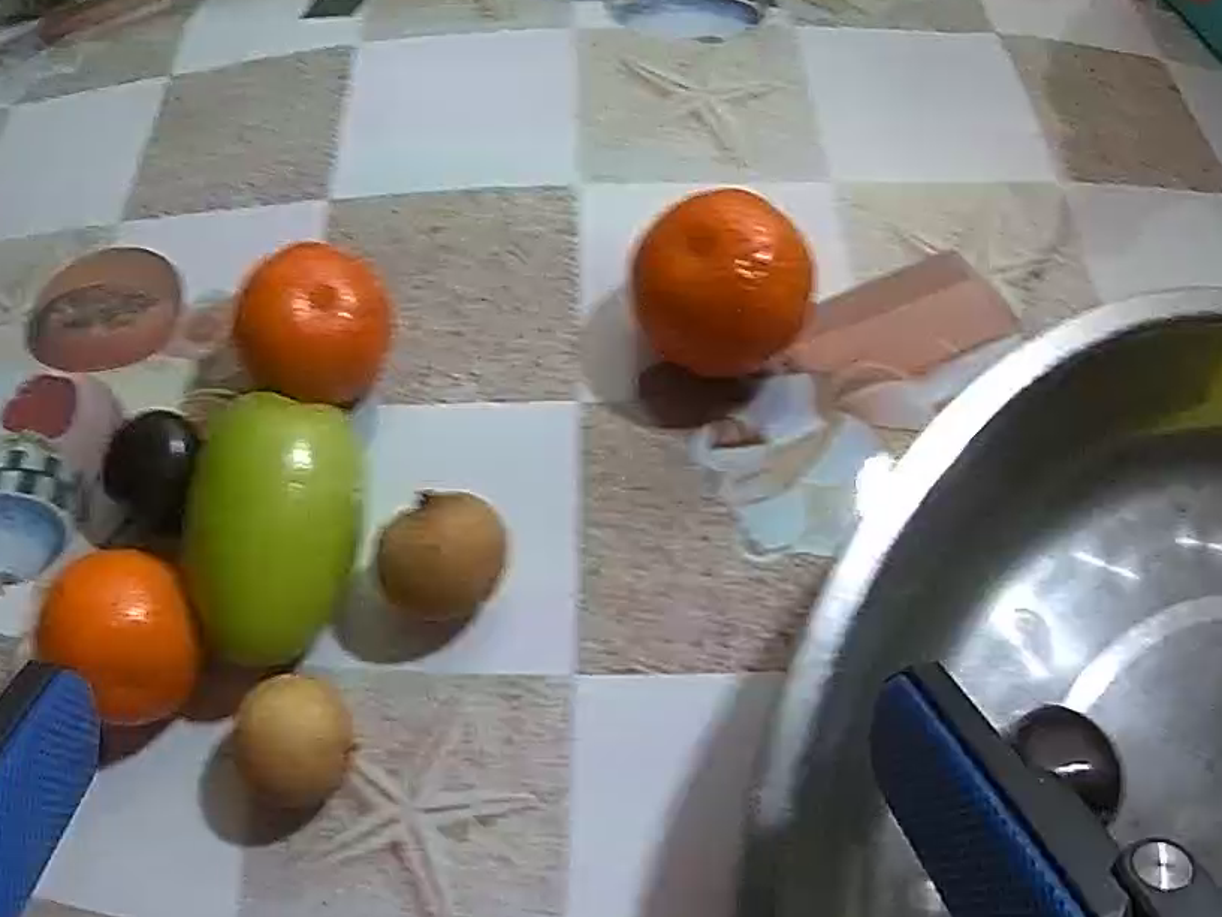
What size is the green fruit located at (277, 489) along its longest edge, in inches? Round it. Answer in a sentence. The real-world length of the green fruit located at (277, 489) comes to approximately 2 inches.
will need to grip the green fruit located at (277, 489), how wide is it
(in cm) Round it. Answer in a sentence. From the image, the width of the green fruit located at (277, 489) is estimated at 3 centimetres.
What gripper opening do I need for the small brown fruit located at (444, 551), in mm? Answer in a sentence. A gripper closing on the small brown fruit located at (444, 551) needs an opening of about 25 millimetres.
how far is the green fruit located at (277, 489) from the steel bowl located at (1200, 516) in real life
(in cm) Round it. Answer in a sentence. The steel bowl located at (1200, 516) and the green fruit located at (277, 489) are 21 centimetres apart.
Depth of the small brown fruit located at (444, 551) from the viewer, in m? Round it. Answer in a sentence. The small brown fruit located at (444, 551) sits 0.17 metres from the camera.
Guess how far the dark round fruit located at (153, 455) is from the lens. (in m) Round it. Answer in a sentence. Along the camera's viewing axis, the dark round fruit located at (153, 455) is 0.20 metres out.
